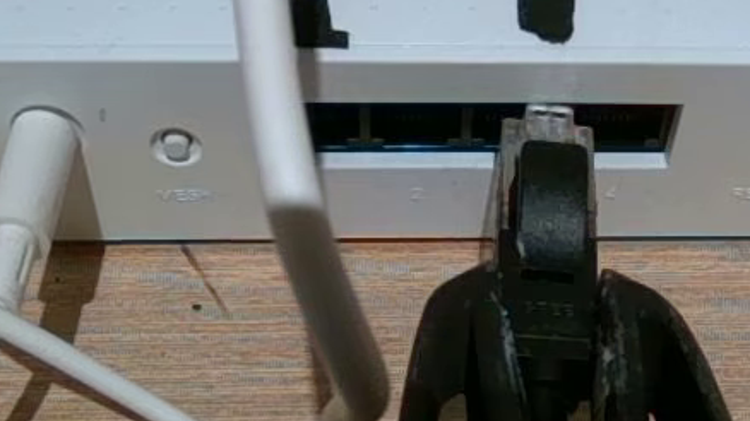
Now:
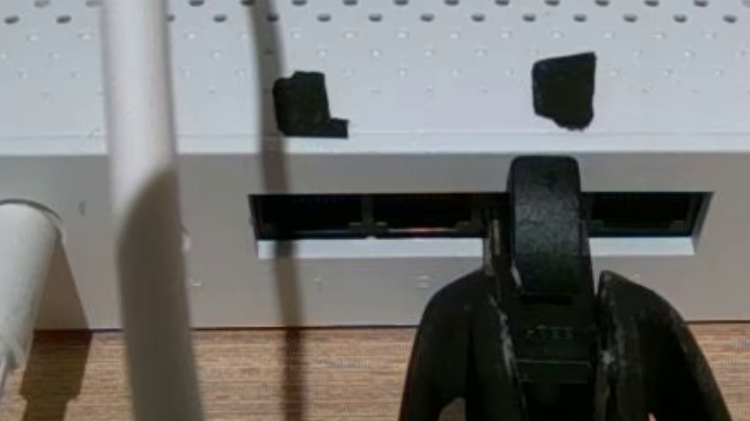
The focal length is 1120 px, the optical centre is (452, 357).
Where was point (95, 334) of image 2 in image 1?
[108, 245]
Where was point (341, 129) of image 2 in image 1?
[342, 40]
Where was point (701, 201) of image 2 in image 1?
[672, 113]
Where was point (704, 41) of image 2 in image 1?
out of view
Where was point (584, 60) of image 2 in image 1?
out of view
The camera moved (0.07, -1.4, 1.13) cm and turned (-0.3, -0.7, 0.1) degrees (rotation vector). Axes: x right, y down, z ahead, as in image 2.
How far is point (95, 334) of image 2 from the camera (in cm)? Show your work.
Match in image 1: (108, 245)
Lens distortion: small
Corrected for the turn = (108, 245) rotated by (0.3, 0.7, -0.1) degrees = (123, 240)
Parallax in y = 240 - 334 = -94 px
Pixels from centre = 240 - 357 = -117 px
Depth = (focal length × move down - pixels from centre × move ahead) / parallax = (1120 × (-1.4) - (-117) × 1.13) / (-94) = (-1568 - (-132.21)) / (-94) = -1435.79 / (-94) = 15.3 cm
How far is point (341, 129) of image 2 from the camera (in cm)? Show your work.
Match in image 1: (342, 40)
Lens distortion: small
Corrected for the turn = (342, 40) rotated by (0.3, 0.7, -0.1) degrees = (355, 34)
Parallax in y = 34 - 129 = -95 px
Pixels from centre = 34 - 357 = -323 px
Depth = (focal length × move down - pixels from centre × move ahead) / parallax = (1120 × (-1.4) - (-323) × 1.13) / (-95) = (-1568 - (-364.99)) / (-95) = -1203.01 / (-95) = 12.7 cm
